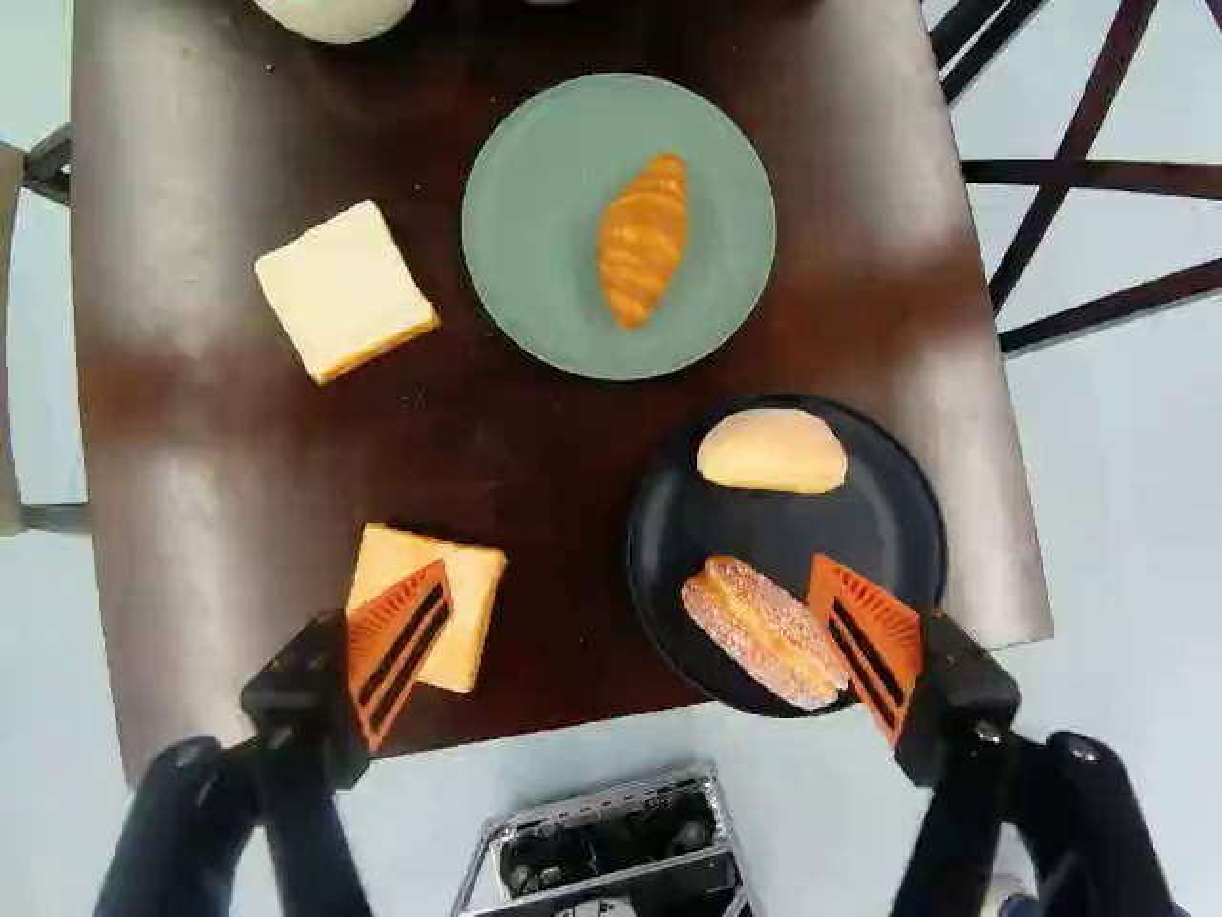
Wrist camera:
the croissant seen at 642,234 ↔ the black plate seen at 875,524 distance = 30.0cm.
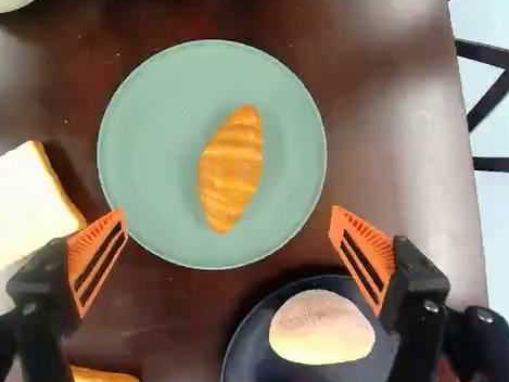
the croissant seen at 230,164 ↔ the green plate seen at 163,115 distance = 10.2cm.
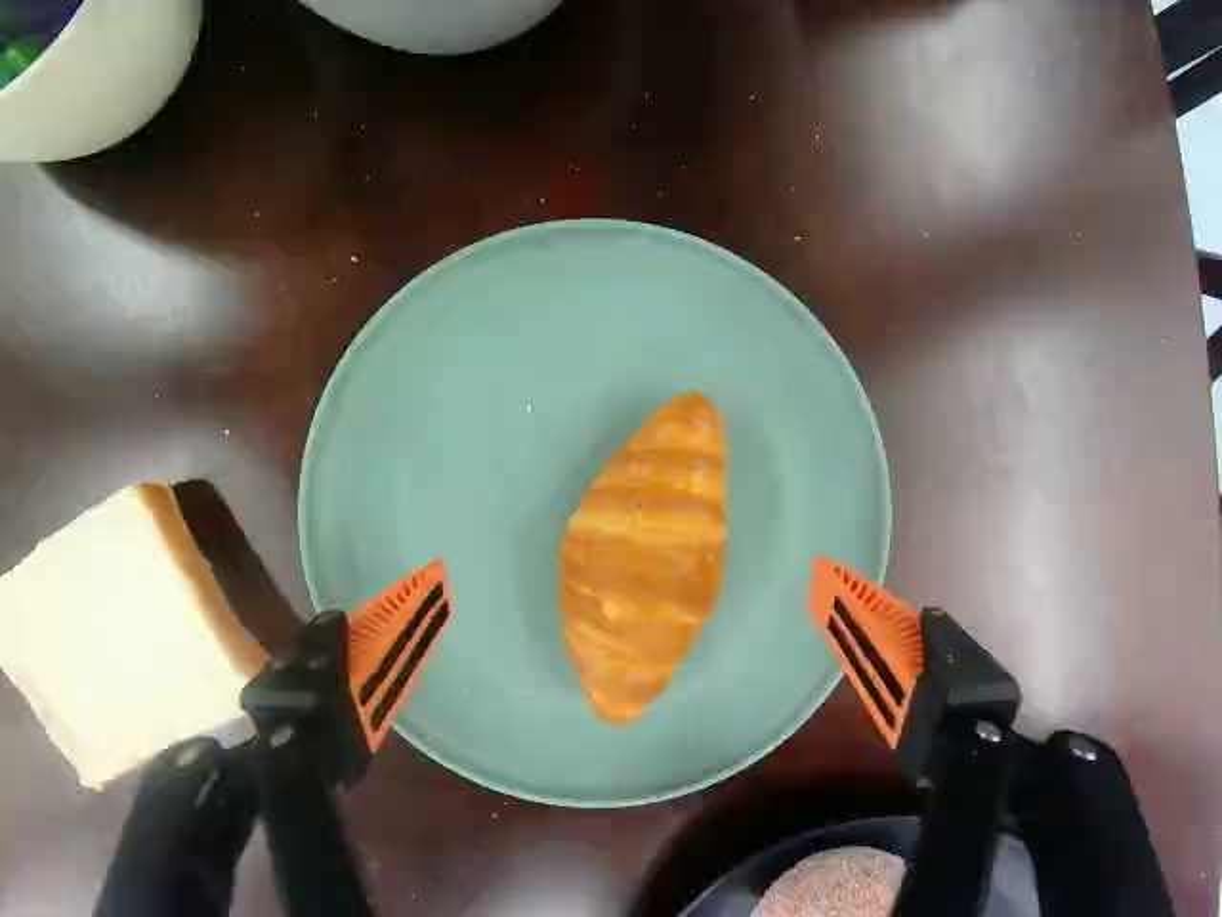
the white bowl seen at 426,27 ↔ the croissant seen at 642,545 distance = 20.8cm.
